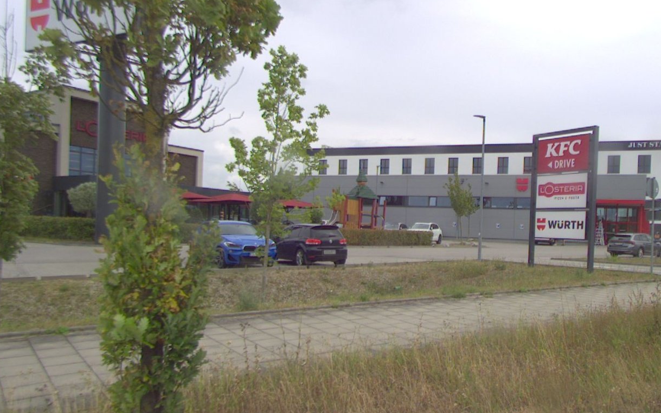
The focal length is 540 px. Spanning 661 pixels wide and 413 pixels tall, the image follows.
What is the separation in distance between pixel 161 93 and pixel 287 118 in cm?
1143

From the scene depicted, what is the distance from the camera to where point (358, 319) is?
309 inches

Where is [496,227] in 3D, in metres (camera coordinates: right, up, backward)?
(17.31, -2.14, -54.57)

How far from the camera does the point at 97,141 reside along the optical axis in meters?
27.9

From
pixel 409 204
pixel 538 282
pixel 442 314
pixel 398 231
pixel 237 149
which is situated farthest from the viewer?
pixel 409 204

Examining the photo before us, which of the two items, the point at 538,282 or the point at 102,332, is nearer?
the point at 102,332

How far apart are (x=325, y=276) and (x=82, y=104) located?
28.8 meters

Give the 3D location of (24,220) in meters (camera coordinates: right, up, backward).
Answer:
(-17.25, -0.84, -32.62)

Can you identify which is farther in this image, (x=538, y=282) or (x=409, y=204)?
(x=409, y=204)

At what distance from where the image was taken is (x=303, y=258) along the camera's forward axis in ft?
60.7

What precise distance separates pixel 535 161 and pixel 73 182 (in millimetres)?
29361

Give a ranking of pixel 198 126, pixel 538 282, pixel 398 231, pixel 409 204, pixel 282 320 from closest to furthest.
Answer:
1. pixel 198 126
2. pixel 282 320
3. pixel 538 282
4. pixel 398 231
5. pixel 409 204

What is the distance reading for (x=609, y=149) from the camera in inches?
2991

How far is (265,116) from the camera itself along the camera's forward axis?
1372cm

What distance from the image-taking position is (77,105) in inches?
1535

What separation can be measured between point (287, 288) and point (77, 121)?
28.6m

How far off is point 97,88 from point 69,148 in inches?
1514

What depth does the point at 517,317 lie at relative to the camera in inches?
321

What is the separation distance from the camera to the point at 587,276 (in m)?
13.8

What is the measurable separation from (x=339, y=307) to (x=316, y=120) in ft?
20.0

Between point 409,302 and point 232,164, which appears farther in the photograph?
point 232,164

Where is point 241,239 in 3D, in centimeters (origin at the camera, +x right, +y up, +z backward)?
(-281, -103, -1766)

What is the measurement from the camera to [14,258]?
1984 centimetres
